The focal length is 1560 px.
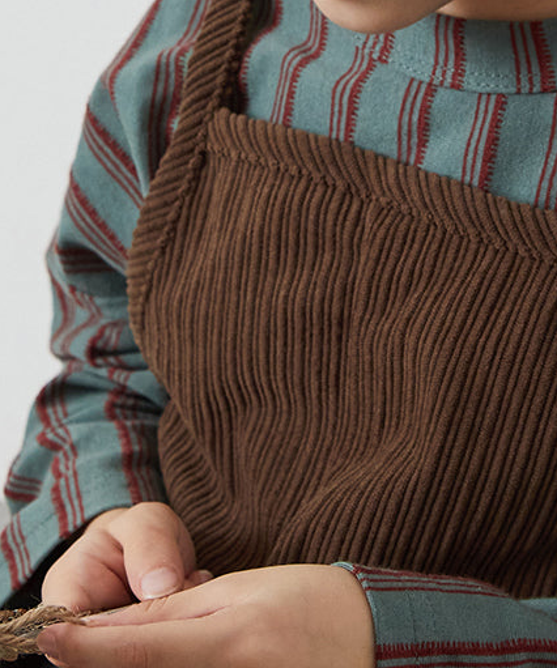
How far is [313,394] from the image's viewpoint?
0.72 metres

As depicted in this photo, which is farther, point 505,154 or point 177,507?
point 177,507

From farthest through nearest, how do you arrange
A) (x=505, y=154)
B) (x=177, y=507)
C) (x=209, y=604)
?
(x=177, y=507) > (x=505, y=154) > (x=209, y=604)

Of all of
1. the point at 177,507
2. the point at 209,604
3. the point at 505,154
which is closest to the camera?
the point at 209,604

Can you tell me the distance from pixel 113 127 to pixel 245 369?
0.17 meters

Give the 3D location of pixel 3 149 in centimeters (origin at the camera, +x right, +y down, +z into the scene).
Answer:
(-20, -13, 112)

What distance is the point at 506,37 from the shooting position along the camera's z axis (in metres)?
0.67

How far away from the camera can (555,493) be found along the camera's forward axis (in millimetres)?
663

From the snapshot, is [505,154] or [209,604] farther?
[505,154]

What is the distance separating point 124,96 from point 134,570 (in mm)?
253

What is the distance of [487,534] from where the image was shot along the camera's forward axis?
26.6 inches

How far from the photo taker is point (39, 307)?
1.17 m

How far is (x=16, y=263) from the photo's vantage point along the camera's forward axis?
1.16 metres

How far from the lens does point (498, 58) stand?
2.21 feet

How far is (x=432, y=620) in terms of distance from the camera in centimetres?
59

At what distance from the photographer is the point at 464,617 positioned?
59 cm

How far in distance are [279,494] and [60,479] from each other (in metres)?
0.13

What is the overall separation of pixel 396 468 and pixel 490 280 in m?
0.09

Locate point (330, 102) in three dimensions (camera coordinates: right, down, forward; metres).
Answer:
(0.02, -0.11, 0.72)

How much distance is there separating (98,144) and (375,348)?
223mm

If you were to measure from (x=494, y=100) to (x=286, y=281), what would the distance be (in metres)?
0.13

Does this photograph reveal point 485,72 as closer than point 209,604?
No

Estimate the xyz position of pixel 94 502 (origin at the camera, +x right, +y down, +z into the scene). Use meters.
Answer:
(-0.09, 0.08, 0.77)
